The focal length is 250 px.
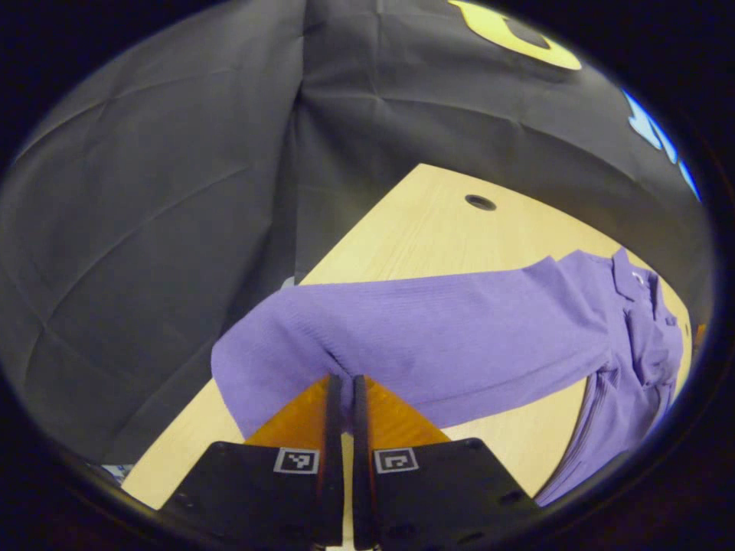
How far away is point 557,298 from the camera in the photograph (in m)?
0.217

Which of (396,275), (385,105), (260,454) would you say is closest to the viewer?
(260,454)

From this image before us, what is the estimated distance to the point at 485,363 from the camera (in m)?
0.165

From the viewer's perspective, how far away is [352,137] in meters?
0.590

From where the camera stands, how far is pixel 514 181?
1.550ft

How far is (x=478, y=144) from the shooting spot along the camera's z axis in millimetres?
458

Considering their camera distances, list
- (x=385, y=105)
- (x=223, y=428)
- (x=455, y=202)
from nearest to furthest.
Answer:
(x=223, y=428)
(x=455, y=202)
(x=385, y=105)

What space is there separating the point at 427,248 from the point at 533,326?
15.1 cm

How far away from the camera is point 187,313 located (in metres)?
0.477

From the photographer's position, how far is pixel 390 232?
0.289 metres

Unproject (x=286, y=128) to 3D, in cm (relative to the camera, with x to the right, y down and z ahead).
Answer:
(-22.3, -49.2, 56.5)

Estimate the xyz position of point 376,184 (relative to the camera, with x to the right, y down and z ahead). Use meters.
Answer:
(0.029, -0.298, 0.660)

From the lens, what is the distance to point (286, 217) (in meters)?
0.752

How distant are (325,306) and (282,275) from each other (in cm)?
71.4

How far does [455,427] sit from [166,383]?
0.688m

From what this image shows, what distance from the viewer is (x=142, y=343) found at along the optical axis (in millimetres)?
351

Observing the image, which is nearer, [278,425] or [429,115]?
[278,425]

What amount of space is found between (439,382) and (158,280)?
54.9cm

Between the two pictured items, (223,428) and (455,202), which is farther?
(455,202)

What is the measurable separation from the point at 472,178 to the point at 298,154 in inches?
20.40

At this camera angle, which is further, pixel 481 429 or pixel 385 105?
pixel 385 105

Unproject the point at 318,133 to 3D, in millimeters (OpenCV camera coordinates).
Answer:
(-137, -486, 609)

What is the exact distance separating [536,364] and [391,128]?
25.46 inches
